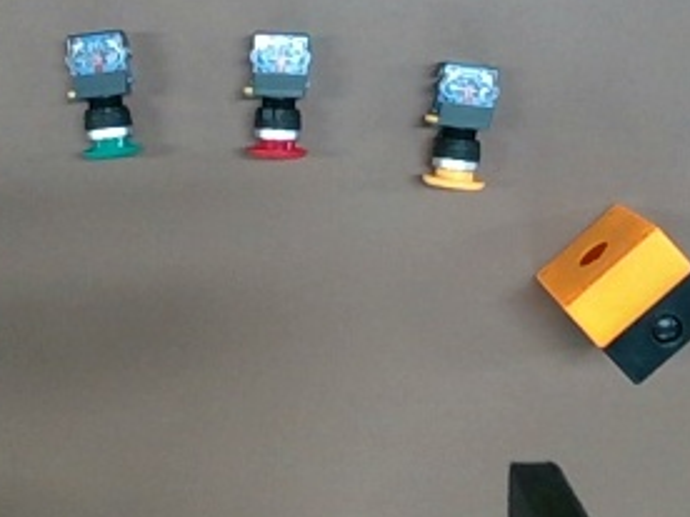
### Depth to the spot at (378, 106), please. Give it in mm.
616 mm

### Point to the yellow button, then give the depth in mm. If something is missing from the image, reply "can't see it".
(461, 128), 602 mm

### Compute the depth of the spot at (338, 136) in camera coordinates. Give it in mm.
620 mm

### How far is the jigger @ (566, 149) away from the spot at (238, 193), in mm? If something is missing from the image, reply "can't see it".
can't see it

